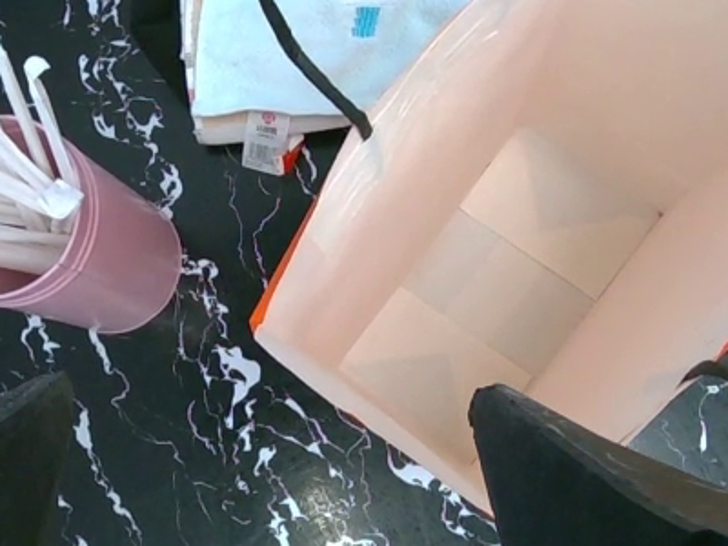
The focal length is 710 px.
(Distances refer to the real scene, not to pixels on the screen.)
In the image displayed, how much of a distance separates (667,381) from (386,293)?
10.05 inches

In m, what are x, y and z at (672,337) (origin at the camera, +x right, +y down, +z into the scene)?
(0.108, 0.023, 0.263)

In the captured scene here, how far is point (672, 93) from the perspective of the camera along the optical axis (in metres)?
0.348

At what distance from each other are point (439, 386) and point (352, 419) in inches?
2.45

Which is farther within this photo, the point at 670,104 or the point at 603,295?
the point at 603,295

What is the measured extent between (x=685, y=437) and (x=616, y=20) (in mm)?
268

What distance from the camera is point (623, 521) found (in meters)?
0.089

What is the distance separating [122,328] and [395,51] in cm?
27.2

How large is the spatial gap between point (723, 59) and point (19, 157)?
13.34 inches

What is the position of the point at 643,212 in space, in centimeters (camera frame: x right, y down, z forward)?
(18.1, -3.9, 48.9)

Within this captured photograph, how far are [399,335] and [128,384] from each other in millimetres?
198

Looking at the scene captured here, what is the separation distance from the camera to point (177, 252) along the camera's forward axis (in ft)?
1.661

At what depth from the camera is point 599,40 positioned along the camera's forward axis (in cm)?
34.4

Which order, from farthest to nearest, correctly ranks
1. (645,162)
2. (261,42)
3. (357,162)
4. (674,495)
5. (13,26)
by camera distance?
(13,26), (261,42), (645,162), (357,162), (674,495)

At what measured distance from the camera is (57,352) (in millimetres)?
506

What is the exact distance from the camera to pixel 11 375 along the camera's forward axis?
50.6cm

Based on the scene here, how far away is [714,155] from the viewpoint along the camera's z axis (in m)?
0.373

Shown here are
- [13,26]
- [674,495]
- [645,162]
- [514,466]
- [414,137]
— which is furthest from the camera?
[13,26]

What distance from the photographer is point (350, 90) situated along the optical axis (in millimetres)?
496

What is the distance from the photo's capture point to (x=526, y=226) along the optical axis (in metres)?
0.494

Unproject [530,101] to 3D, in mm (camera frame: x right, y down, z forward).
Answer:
(102, -107, 463)

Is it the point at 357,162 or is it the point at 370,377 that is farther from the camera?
the point at 370,377

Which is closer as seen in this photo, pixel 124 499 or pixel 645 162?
pixel 645 162
